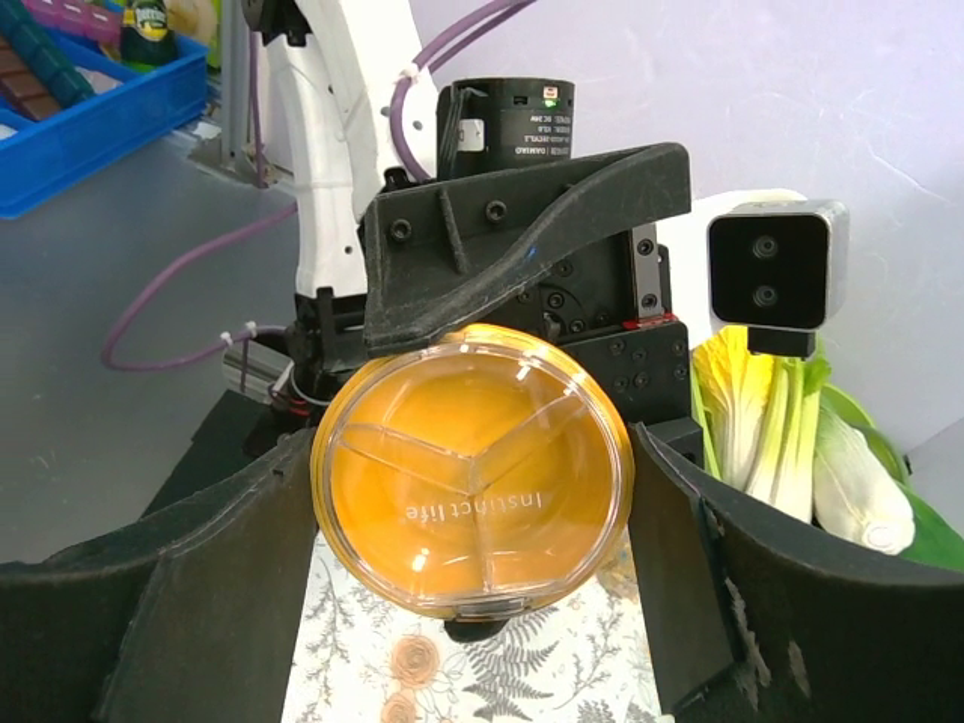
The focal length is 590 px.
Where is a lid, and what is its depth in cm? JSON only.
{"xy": [473, 455], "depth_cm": 13.4}
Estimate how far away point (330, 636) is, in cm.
45.9
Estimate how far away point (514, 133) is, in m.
0.247
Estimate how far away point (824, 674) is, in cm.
6.3
